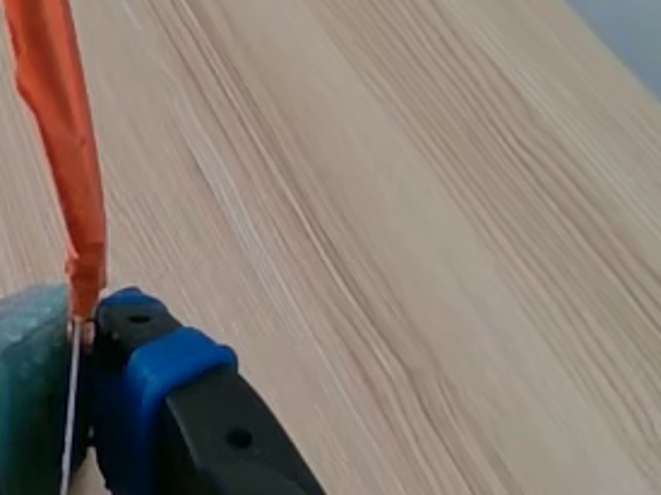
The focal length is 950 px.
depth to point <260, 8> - 543 mm
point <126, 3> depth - 529 mm
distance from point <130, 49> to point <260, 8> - 82 mm
